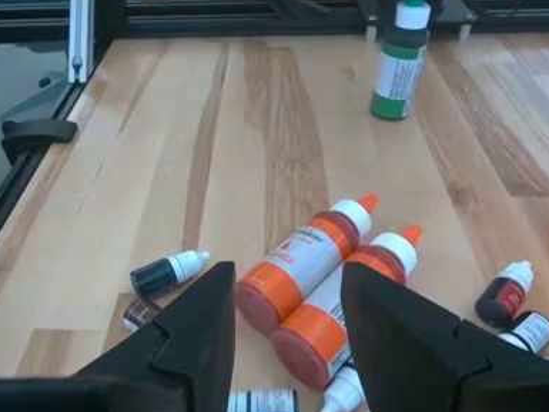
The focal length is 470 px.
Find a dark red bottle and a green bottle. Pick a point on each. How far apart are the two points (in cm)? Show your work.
Dark red bottle: pixel (498, 304), depth ≈ 24.6 cm
Green bottle: pixel (404, 46), depth ≈ 36.9 cm
Difference in the image plane ≈ 17.8 cm
Depth difference = 36.9 − 24.6 = 12.3 cm
Distance = √(difference in the image plane² + depth difference²) = √(17.8² + 12.3²) = 21.6 cm
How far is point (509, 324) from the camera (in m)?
0.245
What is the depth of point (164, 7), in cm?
58.2
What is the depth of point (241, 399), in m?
0.213
